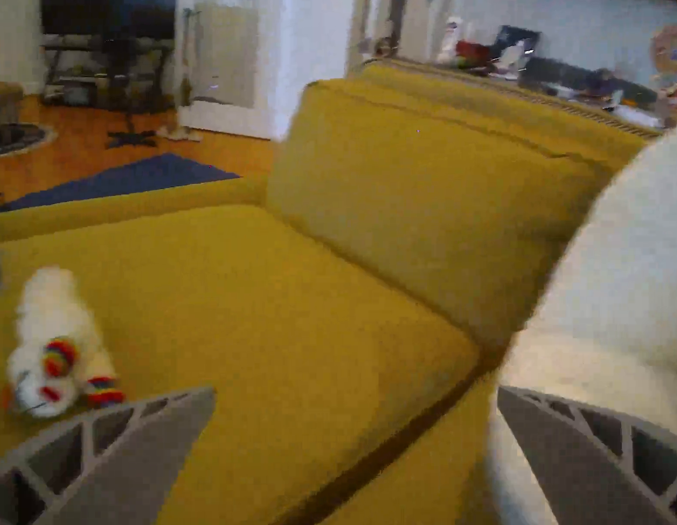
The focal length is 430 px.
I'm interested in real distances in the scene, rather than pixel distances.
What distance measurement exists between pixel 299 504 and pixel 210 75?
3.874 metres

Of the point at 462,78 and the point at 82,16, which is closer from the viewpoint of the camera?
the point at 462,78

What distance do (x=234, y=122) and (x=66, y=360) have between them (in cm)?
353.6

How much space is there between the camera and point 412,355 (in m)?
0.462

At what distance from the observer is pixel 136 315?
18.06 inches

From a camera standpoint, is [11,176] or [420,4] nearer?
[420,4]

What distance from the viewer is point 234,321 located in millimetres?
470

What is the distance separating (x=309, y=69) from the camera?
3.444 metres

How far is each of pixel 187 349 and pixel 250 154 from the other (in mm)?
2903

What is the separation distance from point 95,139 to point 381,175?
319.1cm

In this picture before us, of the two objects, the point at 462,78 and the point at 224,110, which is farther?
the point at 224,110

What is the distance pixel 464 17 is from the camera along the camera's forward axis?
2022 mm

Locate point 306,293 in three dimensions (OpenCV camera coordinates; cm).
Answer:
(-4.2, 3.9, 53.2)

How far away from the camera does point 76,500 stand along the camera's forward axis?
6.2 cm

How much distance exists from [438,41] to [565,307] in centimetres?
206.4

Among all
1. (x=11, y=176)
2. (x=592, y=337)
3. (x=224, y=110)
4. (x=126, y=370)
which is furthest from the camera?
(x=224, y=110)

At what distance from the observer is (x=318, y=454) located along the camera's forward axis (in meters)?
0.362

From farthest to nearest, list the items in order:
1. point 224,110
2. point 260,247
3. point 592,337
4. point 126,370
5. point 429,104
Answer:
1. point 224,110
2. point 429,104
3. point 260,247
4. point 126,370
5. point 592,337

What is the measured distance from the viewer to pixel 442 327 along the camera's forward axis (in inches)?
20.20

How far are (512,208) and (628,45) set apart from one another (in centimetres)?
158.8

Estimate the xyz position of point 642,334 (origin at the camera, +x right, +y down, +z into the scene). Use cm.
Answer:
(22.9, 5.3, 28.8)

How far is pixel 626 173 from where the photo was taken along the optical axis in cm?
31.4

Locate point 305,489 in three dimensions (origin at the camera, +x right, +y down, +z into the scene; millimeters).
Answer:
(-30, 193, 344)
